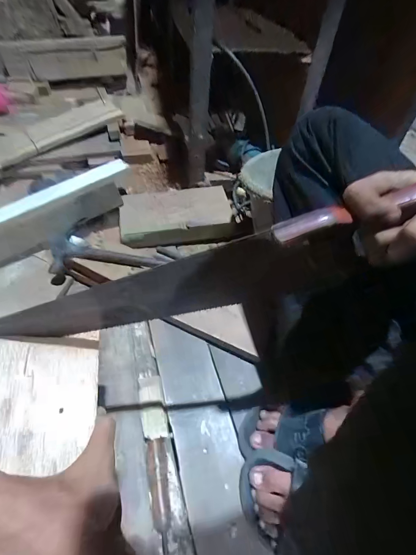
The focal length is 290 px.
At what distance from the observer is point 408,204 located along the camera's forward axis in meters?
0.239

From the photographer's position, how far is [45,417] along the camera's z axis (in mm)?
276

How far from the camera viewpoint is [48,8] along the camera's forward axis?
0.978m

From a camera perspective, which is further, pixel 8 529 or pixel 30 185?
pixel 30 185

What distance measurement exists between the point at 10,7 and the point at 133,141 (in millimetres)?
672

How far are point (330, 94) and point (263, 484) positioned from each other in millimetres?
821

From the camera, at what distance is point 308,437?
16.09 inches

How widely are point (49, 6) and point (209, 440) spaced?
1407 millimetres

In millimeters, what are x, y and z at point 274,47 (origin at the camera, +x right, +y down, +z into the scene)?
(135, -468, 581)

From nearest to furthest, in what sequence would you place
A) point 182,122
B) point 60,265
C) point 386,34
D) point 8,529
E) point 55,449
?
1. point 8,529
2. point 55,449
3. point 60,265
4. point 386,34
5. point 182,122

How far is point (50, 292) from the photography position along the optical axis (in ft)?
2.036

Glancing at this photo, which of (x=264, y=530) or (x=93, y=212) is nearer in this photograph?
(x=264, y=530)

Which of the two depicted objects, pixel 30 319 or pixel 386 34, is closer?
pixel 30 319

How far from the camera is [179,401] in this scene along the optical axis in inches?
19.65

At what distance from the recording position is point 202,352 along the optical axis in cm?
55.4

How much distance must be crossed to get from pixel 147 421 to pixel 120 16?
1.687m

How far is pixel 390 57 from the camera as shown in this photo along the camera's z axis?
0.668 meters

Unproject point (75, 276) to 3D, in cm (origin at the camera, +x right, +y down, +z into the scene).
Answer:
(-28.9, -0.2, 62.1)

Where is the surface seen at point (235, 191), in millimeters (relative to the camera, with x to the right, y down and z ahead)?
(79, -243, 803)

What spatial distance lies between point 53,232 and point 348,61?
2.578ft

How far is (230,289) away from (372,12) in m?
0.697

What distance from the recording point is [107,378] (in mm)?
495

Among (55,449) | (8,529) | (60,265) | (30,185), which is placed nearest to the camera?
(8,529)
